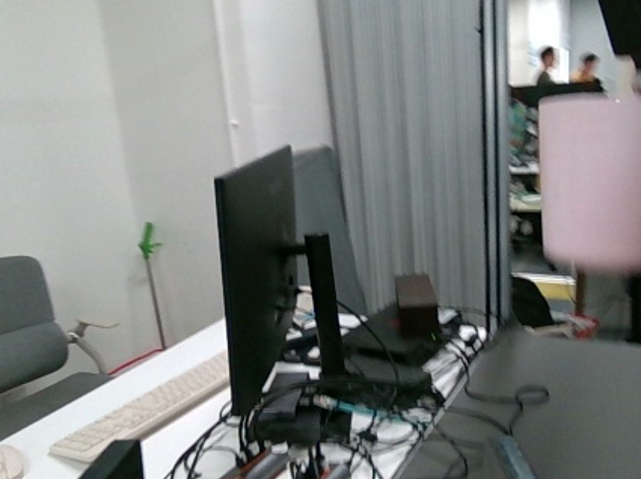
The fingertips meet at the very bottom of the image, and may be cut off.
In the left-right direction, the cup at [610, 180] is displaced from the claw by 0.150 metres to the right.
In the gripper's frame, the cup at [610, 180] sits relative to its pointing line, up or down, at 0.088 metres up.
